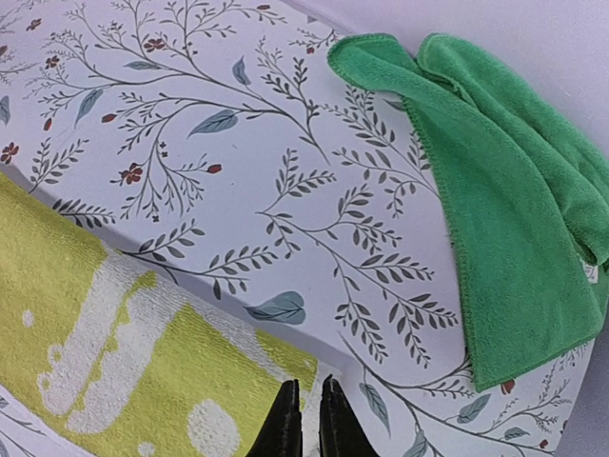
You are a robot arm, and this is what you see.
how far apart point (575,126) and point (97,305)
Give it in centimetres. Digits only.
34.7
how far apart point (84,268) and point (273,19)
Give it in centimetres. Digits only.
22.1
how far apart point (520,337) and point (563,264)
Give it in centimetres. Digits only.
6.9
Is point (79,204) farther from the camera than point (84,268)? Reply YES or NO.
YES
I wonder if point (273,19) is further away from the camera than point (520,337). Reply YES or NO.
YES
